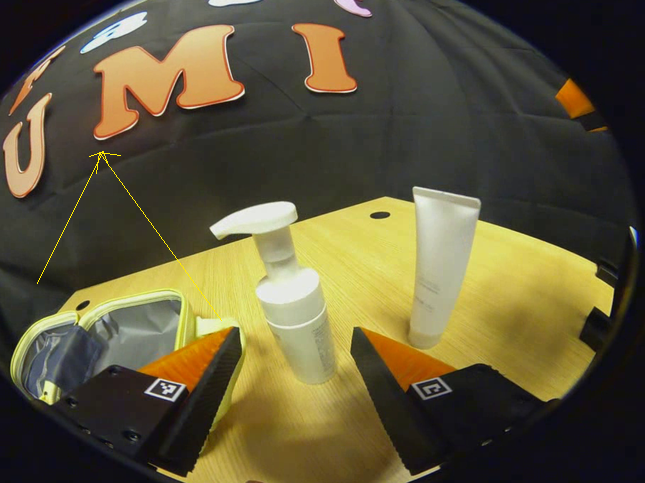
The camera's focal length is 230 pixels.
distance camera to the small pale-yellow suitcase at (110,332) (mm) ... 228
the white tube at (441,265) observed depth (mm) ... 152
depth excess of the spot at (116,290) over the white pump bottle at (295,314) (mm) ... 276
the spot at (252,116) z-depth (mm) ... 463
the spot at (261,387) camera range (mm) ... 182
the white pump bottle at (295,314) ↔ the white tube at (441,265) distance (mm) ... 111
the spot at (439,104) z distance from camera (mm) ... 607
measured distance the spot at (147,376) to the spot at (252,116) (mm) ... 590
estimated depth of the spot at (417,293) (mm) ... 180
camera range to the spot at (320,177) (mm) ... 631
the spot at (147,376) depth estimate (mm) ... 56
